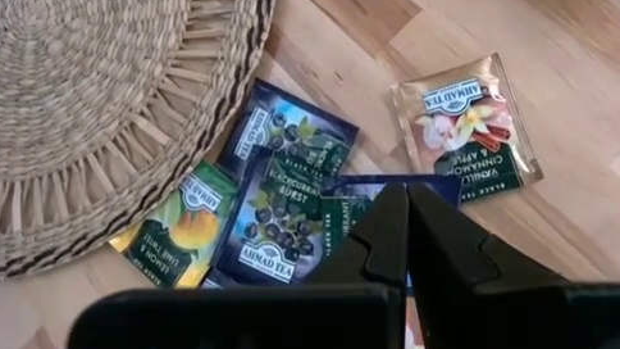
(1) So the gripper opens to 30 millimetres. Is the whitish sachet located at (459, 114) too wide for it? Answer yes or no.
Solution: Yes
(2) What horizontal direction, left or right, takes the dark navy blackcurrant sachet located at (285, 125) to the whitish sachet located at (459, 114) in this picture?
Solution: Right
